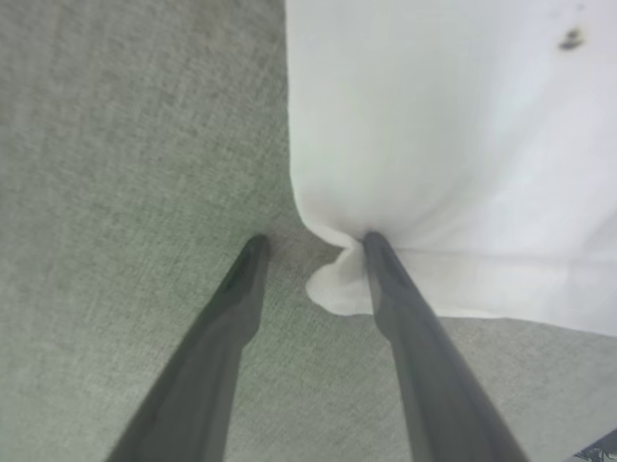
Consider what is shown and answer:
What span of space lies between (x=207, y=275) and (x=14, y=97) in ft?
0.208

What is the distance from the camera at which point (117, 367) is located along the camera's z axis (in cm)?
11.9

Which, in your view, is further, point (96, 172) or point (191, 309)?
point (191, 309)

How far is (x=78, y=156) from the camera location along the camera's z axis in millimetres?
79

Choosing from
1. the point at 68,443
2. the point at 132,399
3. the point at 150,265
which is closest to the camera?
the point at 150,265

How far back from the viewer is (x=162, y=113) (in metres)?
0.072

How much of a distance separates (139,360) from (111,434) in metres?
0.060

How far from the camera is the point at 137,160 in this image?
0.076 m

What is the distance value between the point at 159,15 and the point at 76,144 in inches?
1.46

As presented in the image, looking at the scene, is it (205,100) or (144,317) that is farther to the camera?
(144,317)

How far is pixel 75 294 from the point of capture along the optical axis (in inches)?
4.05

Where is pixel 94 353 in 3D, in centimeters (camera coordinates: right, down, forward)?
(-7.6, 4.4, 11.7)

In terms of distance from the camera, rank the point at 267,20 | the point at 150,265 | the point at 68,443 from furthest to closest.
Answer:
the point at 68,443 > the point at 150,265 > the point at 267,20

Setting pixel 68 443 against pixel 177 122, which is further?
pixel 68 443

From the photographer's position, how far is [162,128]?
74 millimetres

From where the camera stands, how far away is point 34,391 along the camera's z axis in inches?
5.34

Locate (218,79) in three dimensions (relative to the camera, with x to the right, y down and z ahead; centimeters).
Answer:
(-2.0, -3.4, 7.1)

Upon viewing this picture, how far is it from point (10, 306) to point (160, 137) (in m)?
0.090

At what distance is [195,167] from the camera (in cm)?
8.0

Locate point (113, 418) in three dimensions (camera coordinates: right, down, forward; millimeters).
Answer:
(-82, 80, 137)

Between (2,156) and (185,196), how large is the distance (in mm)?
49

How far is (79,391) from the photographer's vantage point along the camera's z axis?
0.130 metres
